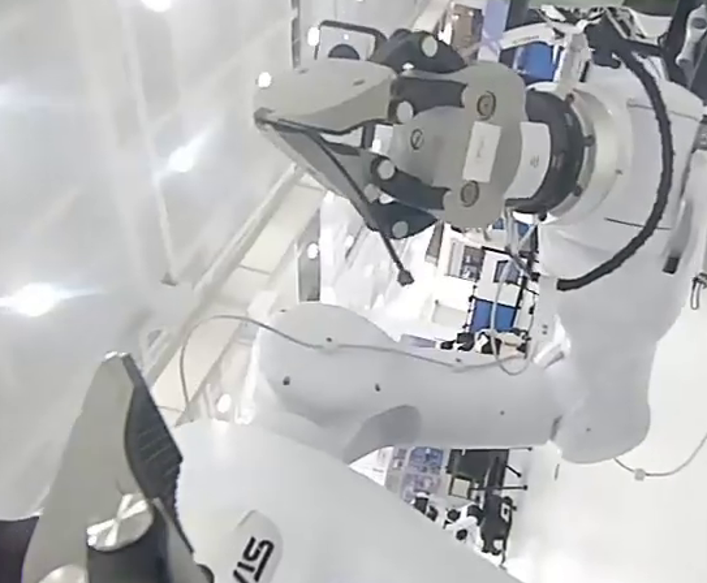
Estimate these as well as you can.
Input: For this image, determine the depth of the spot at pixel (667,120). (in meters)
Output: I'd estimate 0.305 m.
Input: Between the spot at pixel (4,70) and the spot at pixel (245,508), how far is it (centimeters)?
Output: About 409.8 cm apart.
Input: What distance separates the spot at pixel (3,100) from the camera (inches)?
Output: Close to 146.5 in.
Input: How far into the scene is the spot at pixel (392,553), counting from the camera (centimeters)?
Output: 33.6 cm from the camera.
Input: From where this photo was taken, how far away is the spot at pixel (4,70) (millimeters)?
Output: Estimated at 3692 mm.
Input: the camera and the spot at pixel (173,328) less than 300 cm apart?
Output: nope
